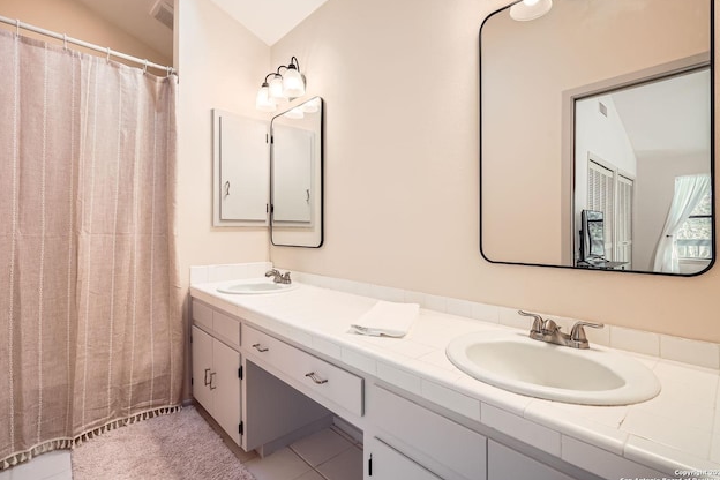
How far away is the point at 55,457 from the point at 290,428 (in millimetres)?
1116

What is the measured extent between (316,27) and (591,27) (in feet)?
4.99

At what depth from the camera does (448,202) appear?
1407mm

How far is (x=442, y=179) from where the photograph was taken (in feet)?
4.66

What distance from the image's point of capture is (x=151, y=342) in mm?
1949

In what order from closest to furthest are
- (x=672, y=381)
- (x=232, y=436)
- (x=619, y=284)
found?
(x=672, y=381) → (x=619, y=284) → (x=232, y=436)

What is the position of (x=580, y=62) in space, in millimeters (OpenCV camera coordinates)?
(692, -556, 1061)

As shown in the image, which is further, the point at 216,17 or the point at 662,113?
the point at 216,17

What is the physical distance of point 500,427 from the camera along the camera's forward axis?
0.69m

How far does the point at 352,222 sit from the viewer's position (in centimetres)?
184

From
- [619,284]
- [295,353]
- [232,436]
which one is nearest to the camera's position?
[619,284]

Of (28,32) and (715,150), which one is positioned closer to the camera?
(715,150)

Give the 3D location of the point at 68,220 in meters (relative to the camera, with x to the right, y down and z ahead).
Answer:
(-1.47, -0.10, 1.69)

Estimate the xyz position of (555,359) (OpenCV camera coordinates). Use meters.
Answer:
(0.57, 0.35, 0.99)

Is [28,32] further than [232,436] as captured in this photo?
Yes

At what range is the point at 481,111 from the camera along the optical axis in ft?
4.21

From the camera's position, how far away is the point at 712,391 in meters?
0.75

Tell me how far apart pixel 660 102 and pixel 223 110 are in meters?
2.17

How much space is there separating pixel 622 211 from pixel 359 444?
1.63 meters

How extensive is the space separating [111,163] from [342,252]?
1330mm

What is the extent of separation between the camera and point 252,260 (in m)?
2.37

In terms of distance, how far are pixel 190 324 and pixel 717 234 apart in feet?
7.83

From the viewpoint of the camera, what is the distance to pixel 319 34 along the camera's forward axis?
2011mm
